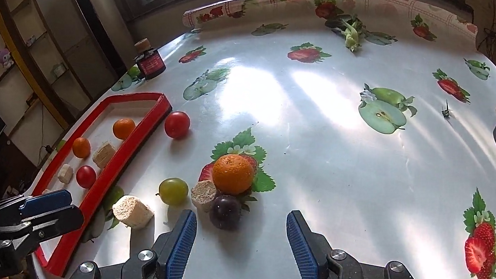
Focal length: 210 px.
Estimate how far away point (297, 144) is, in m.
0.202
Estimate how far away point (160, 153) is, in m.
0.248
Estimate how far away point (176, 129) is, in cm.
24.2
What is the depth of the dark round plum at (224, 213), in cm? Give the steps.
Physical size: about 2.7 cm
Edges: (222, 229), (227, 195)
Apparent size = sqrt((227 - 222)^2 + (229 - 195)^2) = 34 px
Depth = focal length * physical size / apparent size = 210 * 2.7 / 34 = 16.7 cm
